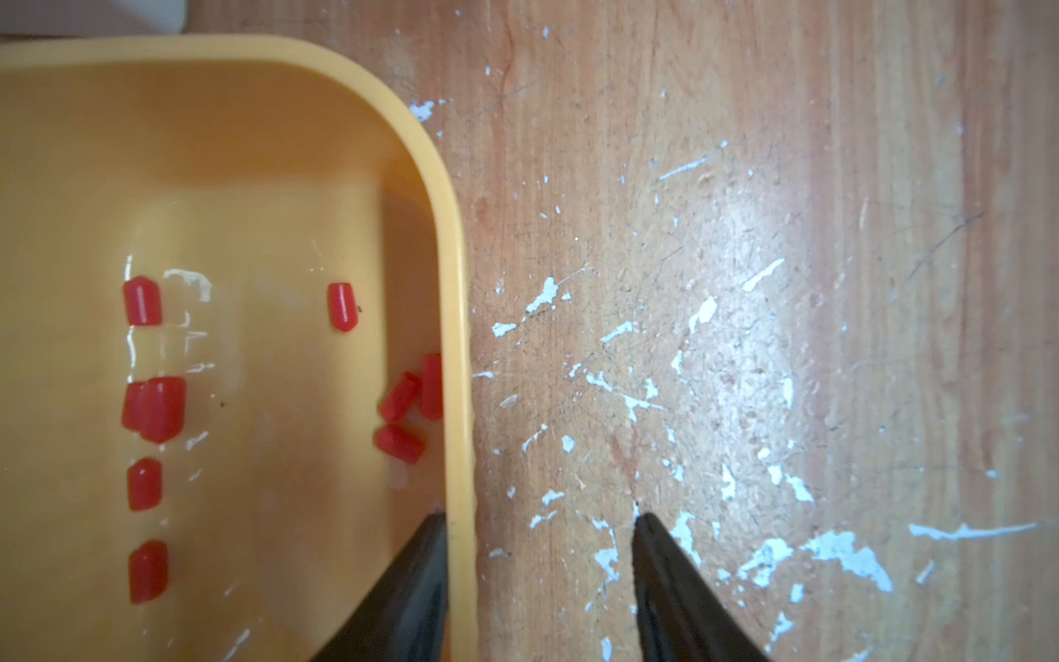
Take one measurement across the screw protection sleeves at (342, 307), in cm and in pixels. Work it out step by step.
Physical span ≈ 1.8 cm
Endpoints: (339, 283), (346, 331)
Span in the image = sqrt((346 - 339)^2 + (331 - 283)^2) = 49 px
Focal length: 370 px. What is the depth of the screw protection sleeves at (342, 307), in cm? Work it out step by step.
Depth = focal length * physical span / span in the image = 370 * 1.8 / 49 = 13.6 cm
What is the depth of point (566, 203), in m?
0.15
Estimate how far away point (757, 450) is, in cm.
14.8
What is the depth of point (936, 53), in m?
0.15
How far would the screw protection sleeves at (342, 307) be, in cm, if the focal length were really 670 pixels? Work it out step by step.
Depth = focal length * physical span / span in the image = 670 * 1.8 / 49 = 24.6 cm
